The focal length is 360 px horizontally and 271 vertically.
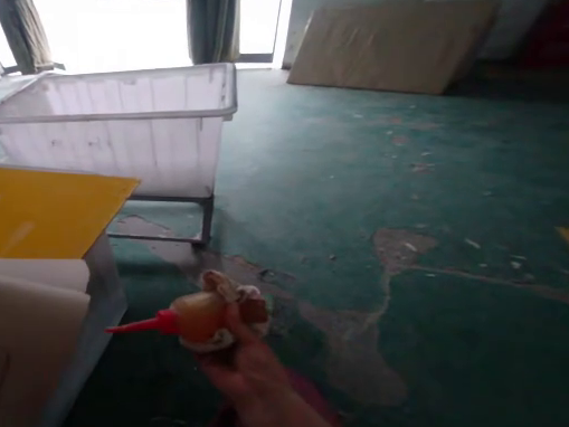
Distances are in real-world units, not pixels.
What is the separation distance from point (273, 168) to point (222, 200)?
0.40m

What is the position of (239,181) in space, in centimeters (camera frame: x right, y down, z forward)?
(-20.6, -20.8, 183.3)

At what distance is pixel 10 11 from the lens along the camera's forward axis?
266.7 cm

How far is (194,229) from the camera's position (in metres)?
1.45

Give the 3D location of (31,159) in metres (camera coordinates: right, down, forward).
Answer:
(-0.691, -0.210, 0.856)

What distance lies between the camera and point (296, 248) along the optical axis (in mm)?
1458

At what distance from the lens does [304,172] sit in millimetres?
1956

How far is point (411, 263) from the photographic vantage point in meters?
1.50

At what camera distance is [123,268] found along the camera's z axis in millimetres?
1195

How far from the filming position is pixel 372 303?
1.30 meters

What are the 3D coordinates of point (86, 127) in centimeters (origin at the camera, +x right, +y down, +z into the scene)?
(-47.4, -29.7, 80.8)

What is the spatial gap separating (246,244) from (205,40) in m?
2.77

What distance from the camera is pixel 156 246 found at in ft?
4.36

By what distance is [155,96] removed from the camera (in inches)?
46.88

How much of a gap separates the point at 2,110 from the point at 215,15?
9.009 feet
